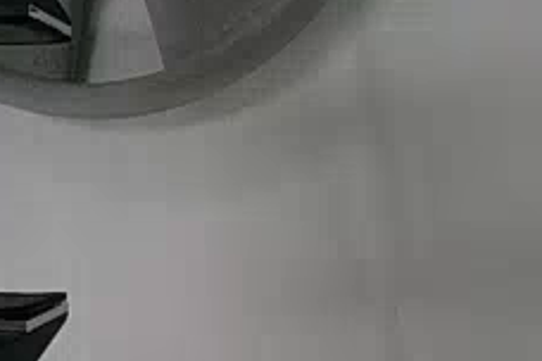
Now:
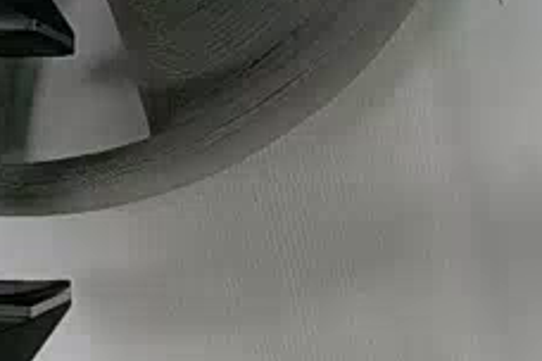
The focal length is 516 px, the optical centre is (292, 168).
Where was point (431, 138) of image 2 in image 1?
[348, 83]
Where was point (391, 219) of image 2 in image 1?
[320, 135]
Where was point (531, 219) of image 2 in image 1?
[413, 138]
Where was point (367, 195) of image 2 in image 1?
[305, 119]
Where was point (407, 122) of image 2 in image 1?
[333, 71]
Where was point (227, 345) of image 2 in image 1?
[210, 214]
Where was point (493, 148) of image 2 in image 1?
[389, 90]
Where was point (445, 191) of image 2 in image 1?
[357, 118]
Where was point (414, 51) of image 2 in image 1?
[340, 24]
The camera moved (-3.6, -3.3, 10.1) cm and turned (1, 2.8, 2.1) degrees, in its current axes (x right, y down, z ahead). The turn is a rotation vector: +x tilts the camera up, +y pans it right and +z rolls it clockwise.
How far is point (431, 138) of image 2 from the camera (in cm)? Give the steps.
Match in image 1: (348, 83)
Lens distortion: small
With the camera's turn undone = (348, 83) rotated by (-1, -2.8, -2.1) degrees = (320, 91)
Shift in x = 320 − 431 = -111 px
Pixels from centre = 320 − 292 = 28 px
Depth = (focal length × move right − pixels from centre × move ahead) / shift = (516 × (-3.6) − 28 × 10.1) / (-111) = (-1857.6 − 282.8) / (-111) = -2140.4 / (-111) = 19.3 cm
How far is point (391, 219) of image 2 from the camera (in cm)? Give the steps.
Match in image 1: (320, 135)
Lens distortion: small
With the camera's turn undone = (320, 135) rotated by (-1, -2.8, -2.1) degrees = (294, 144)
Shift in x = 294 − 391 = -97 px
Pixels from centre = 294 − 292 = 2 px
Depth = (focal length × move right − pixels from centre × move ahead) / shift = (516 × (-3.6) − 2 × 10.1) / (-97) = (-1857.6 − 20.2) / (-97) = -1877.8 / (-97) = 19.4 cm
